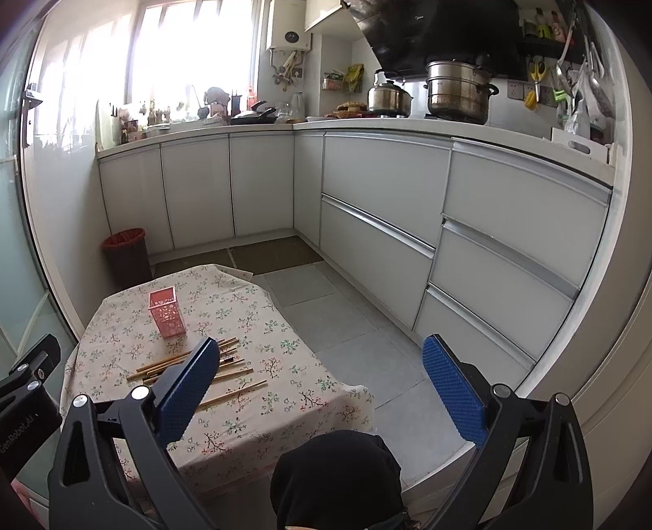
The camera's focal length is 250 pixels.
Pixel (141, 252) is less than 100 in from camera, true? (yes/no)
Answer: yes
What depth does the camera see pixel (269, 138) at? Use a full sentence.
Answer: Pixel (269, 138) is at a depth of 52.5 in.
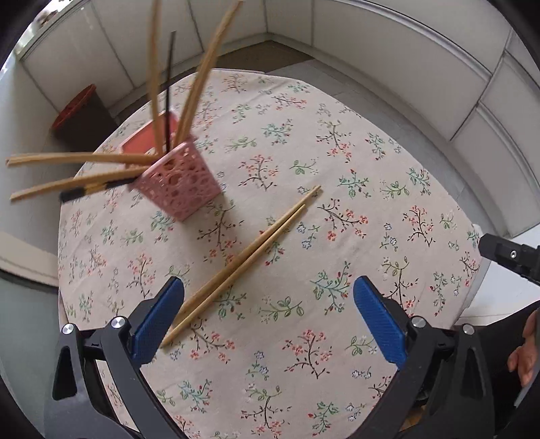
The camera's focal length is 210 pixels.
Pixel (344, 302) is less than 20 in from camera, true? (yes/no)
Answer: yes
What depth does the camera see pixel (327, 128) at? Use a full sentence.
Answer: Pixel (327, 128) is at a depth of 11.0 in.
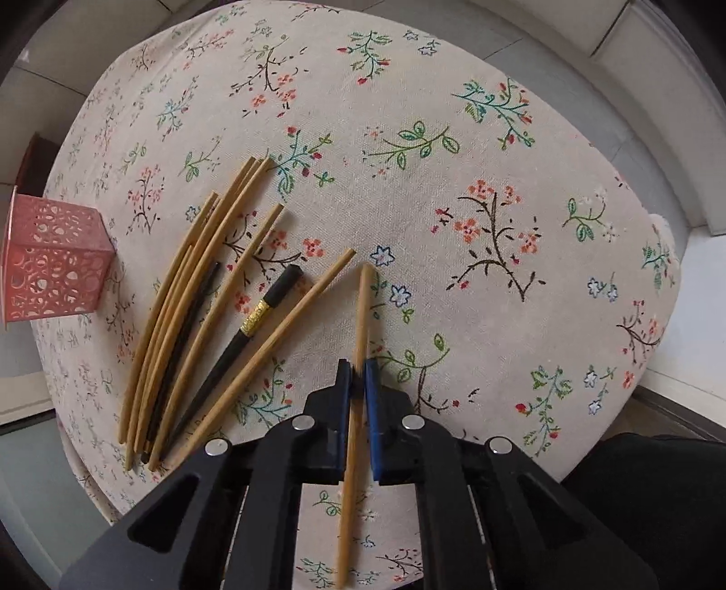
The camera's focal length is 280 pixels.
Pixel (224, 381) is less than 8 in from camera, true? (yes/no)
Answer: yes
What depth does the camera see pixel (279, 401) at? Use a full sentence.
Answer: Pixel (279, 401) is at a depth of 5.2 in.
